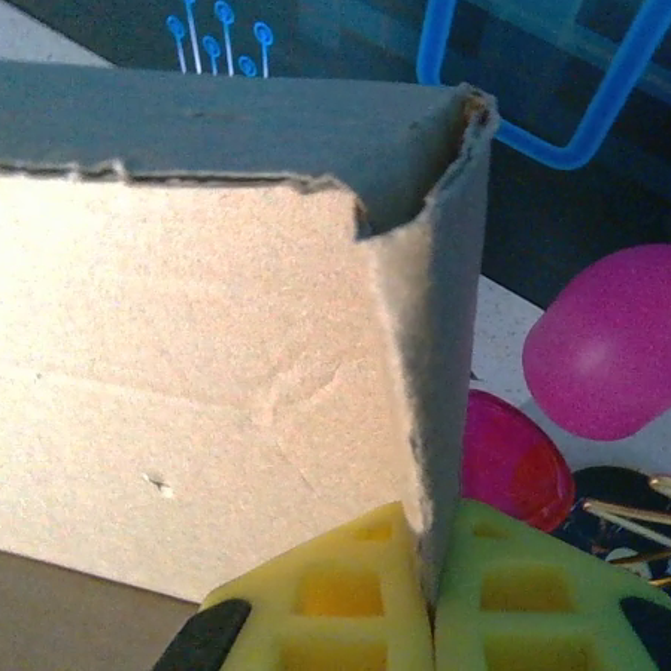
[request] After spinning the image half a turn, is the pink-red disc seen at 519,464 on the right-hand side?
[reply] no
[request] Scanning sideways across the image, starting from which edge, left or right, would the magenta goblet seen at 646,330 turn up later?
[reply] left
[request] If a sheet slid horizontally across the camera's lens and covered the magenta goblet seen at 646,330 before the pink-red disc seen at 519,464, which side did it come in from, right or left?
[reply] right
